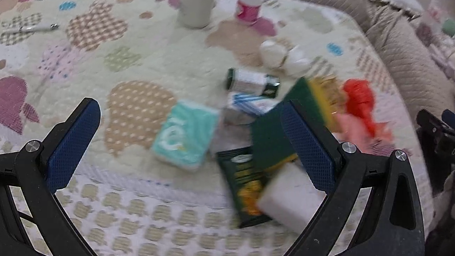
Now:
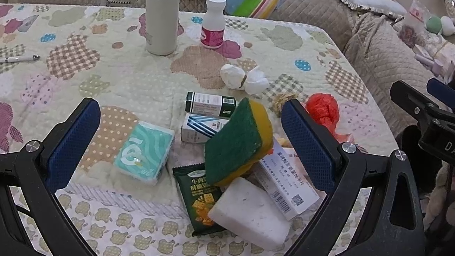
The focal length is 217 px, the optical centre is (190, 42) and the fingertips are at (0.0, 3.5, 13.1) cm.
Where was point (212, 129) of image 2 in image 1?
[258, 110]
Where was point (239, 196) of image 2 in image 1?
[291, 183]
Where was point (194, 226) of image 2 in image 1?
[241, 217]
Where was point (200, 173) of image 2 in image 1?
[245, 158]
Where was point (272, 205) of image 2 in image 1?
[318, 192]
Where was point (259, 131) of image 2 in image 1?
[325, 111]
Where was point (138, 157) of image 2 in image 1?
[181, 141]
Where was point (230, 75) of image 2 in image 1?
[271, 53]
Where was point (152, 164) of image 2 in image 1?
[196, 148]
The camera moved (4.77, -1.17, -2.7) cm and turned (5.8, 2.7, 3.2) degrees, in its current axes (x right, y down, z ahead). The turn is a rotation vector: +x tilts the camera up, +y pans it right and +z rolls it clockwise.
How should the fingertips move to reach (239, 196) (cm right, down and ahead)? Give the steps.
Same point in image 1: (291, 183)
Lens distortion: too large to triangulate
Estimated depth ≈ 17.9 cm
Right of the camera ≈ 5.0 cm
Down from the camera ≈ 16.0 cm
Offset = (right, down, depth) − fingertips = (5.0, 16.0, 17.9) − (0.0, 3.5, 13.1) = (5.0, 12.5, 4.8) cm
Between the fingers? no
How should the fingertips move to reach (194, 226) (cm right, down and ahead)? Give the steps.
Same point in image 1: (241, 217)
Lens distortion: too large to triangulate
Estimated depth ≈ 16.8 cm
Right of the camera ≈ 0.4 cm
Down from the camera ≈ 19.5 cm
Offset = (right, down, depth) − fingertips = (0.4, 19.5, 16.8) − (0.0, 3.5, 13.1) = (0.4, 16.0, 3.7) cm
Between the fingers? no
